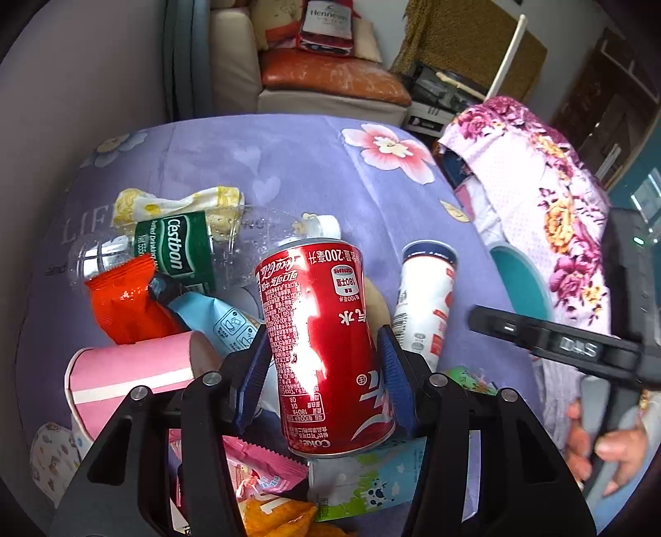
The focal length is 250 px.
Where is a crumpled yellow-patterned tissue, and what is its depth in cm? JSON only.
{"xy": [173, 203], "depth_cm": 20.1}
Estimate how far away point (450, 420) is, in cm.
5.8
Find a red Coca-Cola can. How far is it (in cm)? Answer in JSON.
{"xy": [322, 343], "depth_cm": 10.1}
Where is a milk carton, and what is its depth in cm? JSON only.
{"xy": [364, 479], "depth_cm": 12.2}
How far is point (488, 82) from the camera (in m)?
1.150
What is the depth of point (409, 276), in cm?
20.8
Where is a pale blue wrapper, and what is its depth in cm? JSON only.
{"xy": [218, 322], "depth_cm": 15.0}
